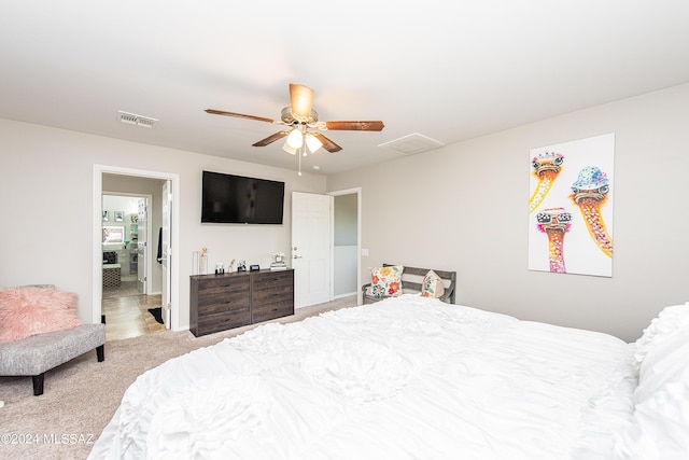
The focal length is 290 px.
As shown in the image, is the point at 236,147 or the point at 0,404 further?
the point at 236,147

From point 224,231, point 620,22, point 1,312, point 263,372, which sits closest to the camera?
point 263,372

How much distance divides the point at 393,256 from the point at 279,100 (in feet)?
8.88

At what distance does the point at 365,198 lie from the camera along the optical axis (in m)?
4.74

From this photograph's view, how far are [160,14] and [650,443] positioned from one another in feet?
8.34

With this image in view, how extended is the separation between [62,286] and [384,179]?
13.8ft

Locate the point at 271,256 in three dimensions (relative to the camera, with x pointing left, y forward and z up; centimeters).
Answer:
(123, 486, -46)

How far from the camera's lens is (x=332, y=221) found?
18.0 ft

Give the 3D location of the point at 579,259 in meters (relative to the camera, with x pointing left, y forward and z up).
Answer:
(-2.16, 2.64, -0.27)

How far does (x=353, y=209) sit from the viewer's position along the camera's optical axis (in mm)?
6301

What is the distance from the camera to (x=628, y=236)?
7.89 feet

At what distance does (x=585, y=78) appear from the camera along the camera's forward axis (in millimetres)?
2102

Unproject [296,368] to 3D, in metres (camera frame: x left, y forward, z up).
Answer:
(0.22, 1.32, -0.64)

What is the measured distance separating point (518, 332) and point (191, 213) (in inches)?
159

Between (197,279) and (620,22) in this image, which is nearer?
(620,22)

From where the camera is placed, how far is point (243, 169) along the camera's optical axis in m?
4.50

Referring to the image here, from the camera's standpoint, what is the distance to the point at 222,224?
434 cm

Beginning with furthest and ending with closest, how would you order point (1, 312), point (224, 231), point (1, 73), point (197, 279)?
point (224, 231)
point (197, 279)
point (1, 312)
point (1, 73)

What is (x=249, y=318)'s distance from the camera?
409cm

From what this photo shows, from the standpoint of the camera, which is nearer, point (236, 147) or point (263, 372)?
point (263, 372)

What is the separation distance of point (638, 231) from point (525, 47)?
1825mm

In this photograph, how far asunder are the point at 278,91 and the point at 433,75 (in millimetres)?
1189

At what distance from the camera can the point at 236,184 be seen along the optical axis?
13.9ft
